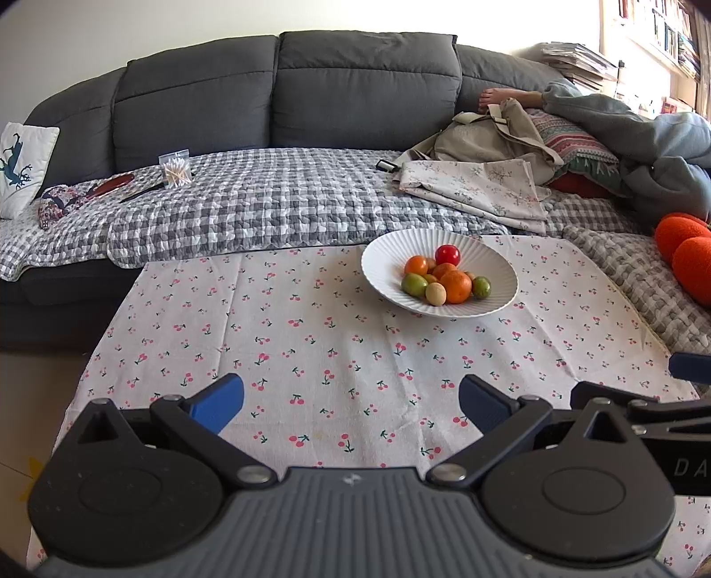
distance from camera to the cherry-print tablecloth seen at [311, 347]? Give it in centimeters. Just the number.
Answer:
36.6
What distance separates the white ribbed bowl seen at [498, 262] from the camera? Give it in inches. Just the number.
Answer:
17.6
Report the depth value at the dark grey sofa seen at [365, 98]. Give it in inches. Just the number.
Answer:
33.7
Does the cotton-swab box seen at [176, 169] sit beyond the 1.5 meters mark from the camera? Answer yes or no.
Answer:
no
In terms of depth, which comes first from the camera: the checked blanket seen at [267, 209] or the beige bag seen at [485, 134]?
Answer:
checked blanket
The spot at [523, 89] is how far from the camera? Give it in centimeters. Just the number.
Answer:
87.1
